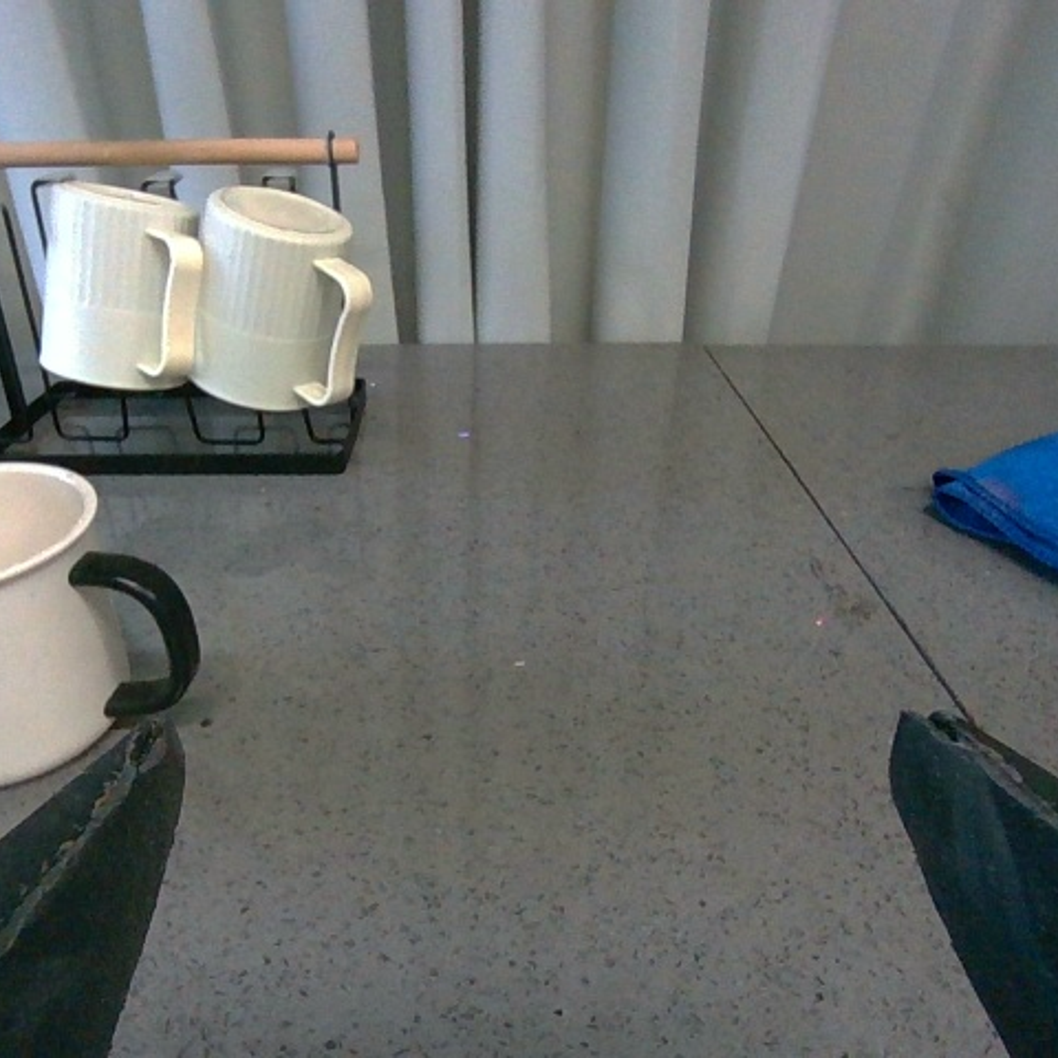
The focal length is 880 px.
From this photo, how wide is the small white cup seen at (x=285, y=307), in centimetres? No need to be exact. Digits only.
9
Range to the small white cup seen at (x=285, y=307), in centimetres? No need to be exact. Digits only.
45
